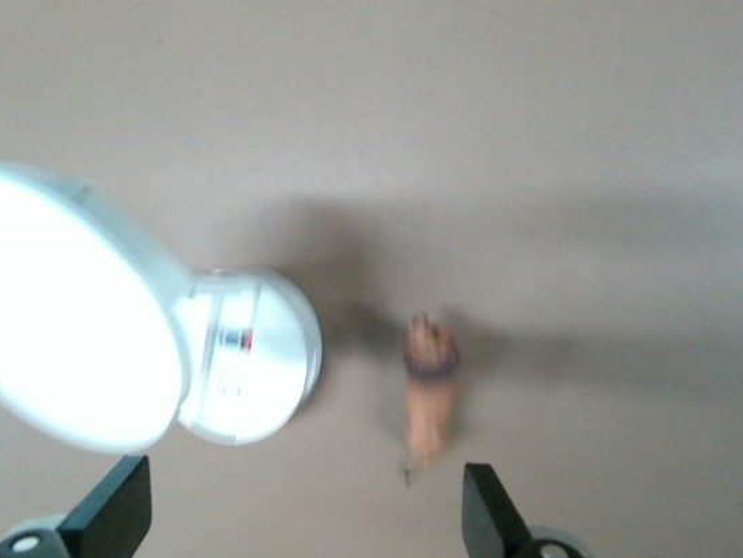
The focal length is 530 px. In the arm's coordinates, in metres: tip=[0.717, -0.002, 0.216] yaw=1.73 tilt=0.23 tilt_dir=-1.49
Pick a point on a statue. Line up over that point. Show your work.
Statue: pixel (429, 389)
Going straight down, the gripper lands at: (397, 357)
Offset right in the image: about 0.027 m
Offset up in the image: about -0.005 m
Image right, in the arm's axes = (cos(yaw), sin(yaw)) = (cos(1.73), sin(1.73)) = (-0.159, 0.987)
Image up, in the arm's axes = (-sin(yaw), cos(yaw)) = (-0.987, -0.159)
Move = offset right * image right + offset up * image up = 0.027 * (-0.159, 0.987) + (-0.005) * (-0.987, -0.159) = (0.001, 0.027) m
Goal = tip + move = (0.717, -0.002) + (0.001, 0.027) = (0.718, 0.025) m
Distance to move = sqrt(0.001^2 + 0.027^2) = 0.027 m
Already lined up (within 0.02 m)? 0.027 >= 0.02, so no
